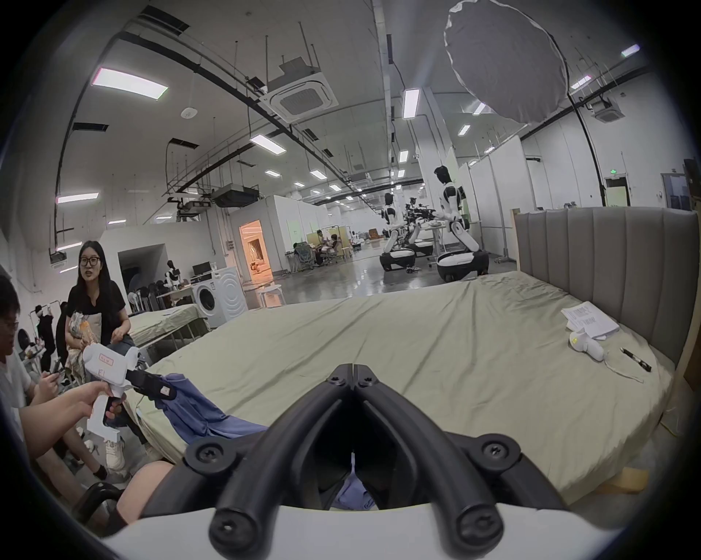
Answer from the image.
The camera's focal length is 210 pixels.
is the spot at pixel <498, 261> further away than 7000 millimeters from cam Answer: nope
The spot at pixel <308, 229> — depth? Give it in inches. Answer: ~327.6 inches
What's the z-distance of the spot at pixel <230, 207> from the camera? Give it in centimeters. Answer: ~714.2 centimeters
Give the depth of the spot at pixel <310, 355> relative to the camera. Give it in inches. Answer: ~26.4 inches
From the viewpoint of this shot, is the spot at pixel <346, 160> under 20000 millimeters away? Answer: yep
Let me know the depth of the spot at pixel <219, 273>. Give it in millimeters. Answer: ~2666 millimeters
